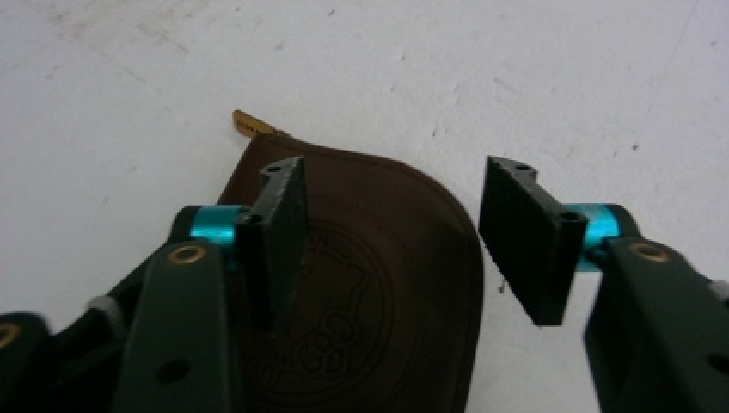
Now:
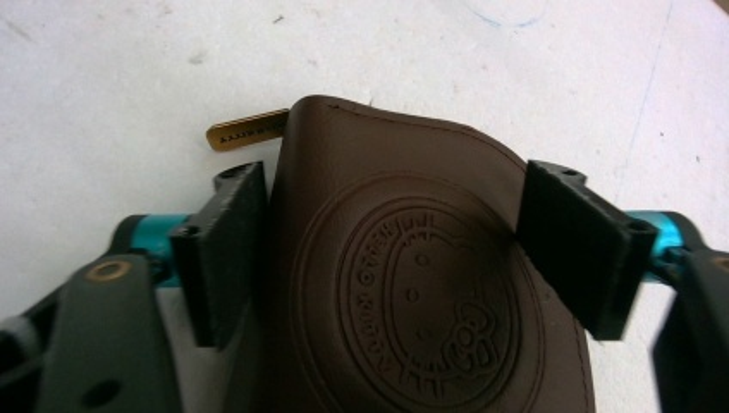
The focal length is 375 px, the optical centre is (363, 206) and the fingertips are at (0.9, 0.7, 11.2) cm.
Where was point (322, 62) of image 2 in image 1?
[364, 35]
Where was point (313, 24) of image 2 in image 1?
[356, 11]
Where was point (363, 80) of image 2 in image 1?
[397, 41]
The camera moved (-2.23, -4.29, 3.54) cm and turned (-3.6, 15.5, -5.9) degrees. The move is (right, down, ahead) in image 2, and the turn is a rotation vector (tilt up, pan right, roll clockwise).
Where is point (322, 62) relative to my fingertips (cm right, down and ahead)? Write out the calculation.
In image 1: (364, 35)
Lens distortion: small
Without the rotation = (364, 35) rotated by (3.6, -15.5, 5.9) degrees = (279, -5)
Disparity in y = -5 − 62 = -67 px
Pixels from centre = -5 − 206 = -211 px
Depth = (focal length × move down − pixels from centre × move ahead) / disparity = (375 × (-4.29) − (-211) × 3.54) / (-67) = (-1608.75 − (-746.94)) / (-67) = -861.81 / (-67) = 12.9 cm
Right of the camera = (x − centre x) × depth / focal length = (322 − 363) × 12.9 / 375 = -1.4 cm
Down from the camera = (y − centre y) × depth / focal length = (62 − 206) × 12.9 / 375 = -5.0 cm
Offset = (right, down, depth) − fingertips = (-1.4, -5.0, 12.9) − (0.9, 0.7, 11.2) = (-2.3, -5.7, 1.7) cm
Between the fingers? no
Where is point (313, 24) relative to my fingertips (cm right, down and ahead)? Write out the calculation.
In image 1: (356, 11)
Lens distortion: small
Without the rotation = (356, 11) rotated by (3.6, -15.5, 5.9) degrees = (273, -33)
Disparity in y = -33 − 24 = -57 px
Pixels from centre = -33 − 206 = -239 px
Depth = (focal length × move down − pixels from centre × move ahead) / disparity = (375 × (-4.29) − (-239) × 3.54) / (-57) = (-1608.75 − (-846.06)) / (-57) = -762.69 / (-57) = 13.4 cm
Right of the camera = (x − centre x) × depth / focal length = (313 − 363) × 13.4 / 375 = -1.8 cm
Down from the camera = (y − centre y) × depth / focal length = (24 − 206) × 13.4 / 375 = -6.5 cm
Offset = (right, down, depth) − fingertips = (-1.8, -6.5, 13.4) − (0.9, 0.7, 11.2) = (-2.7, -7.2, 2.2) cm
Between the fingers? no
